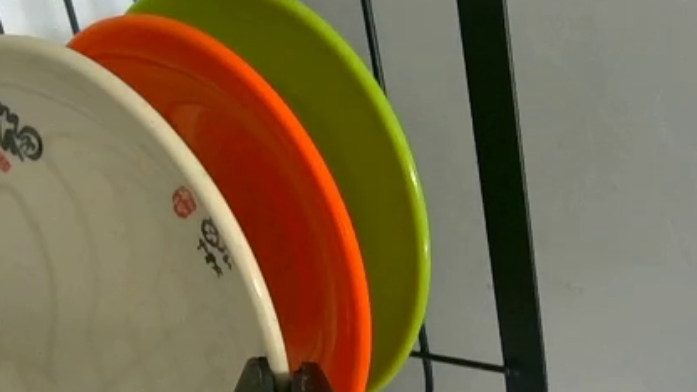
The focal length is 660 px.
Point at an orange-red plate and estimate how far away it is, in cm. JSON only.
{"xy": [257, 151], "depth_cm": 16.8}
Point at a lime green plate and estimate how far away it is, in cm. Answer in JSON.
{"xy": [324, 81], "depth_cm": 17.3}
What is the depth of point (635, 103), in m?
0.244
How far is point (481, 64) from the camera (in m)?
0.186
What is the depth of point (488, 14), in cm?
17.9
